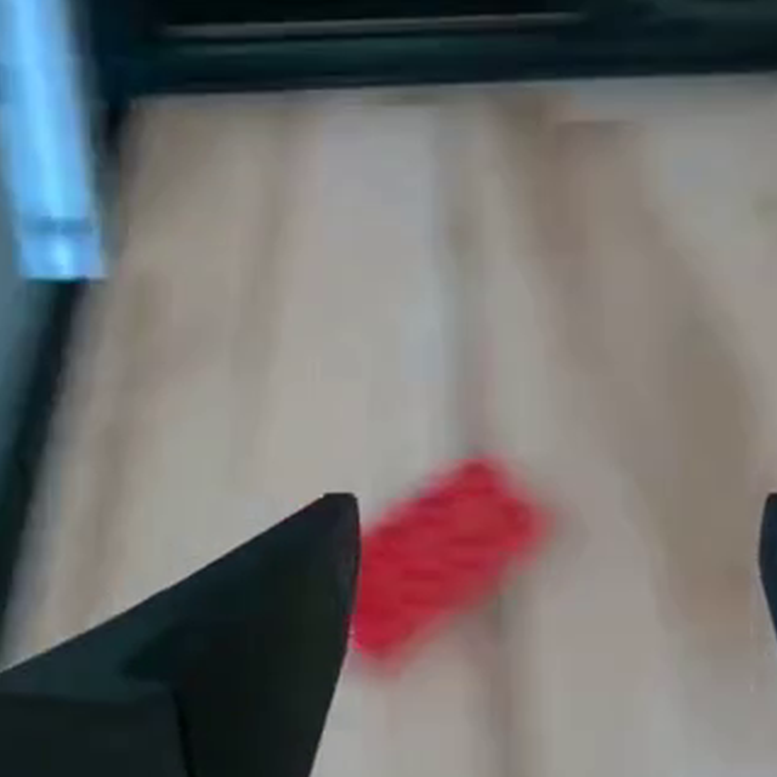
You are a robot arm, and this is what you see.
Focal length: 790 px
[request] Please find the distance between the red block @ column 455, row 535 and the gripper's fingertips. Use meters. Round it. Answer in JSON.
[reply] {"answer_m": 0.12}
